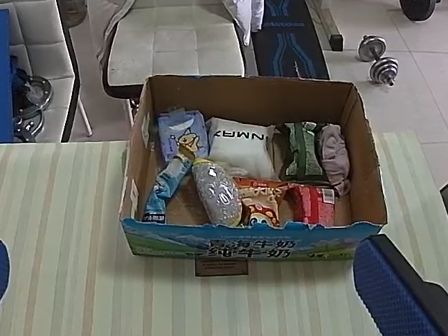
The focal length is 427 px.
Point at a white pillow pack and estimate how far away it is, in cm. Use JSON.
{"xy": [242, 143], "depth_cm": 62.0}
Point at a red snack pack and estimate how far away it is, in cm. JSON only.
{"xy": [315, 204], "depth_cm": 56.7}
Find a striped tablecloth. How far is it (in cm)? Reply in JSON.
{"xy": [38, 252], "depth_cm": 58.1}
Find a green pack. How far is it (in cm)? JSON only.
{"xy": [302, 151], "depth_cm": 61.6}
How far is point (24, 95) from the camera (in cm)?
117.6
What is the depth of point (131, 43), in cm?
135.2
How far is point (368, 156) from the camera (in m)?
0.558
